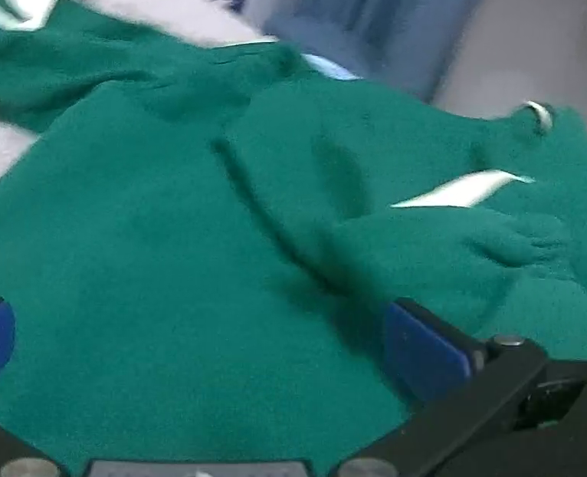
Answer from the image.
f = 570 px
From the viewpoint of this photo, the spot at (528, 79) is 2.156 meters away.
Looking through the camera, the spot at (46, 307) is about 0.219 meters away.
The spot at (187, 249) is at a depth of 0.309 meters.
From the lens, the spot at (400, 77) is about 1.480 meters away.
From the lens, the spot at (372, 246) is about 0.305 meters away.
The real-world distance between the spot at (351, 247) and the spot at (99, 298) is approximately 0.136 meters.
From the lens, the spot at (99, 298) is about 0.239 meters away.
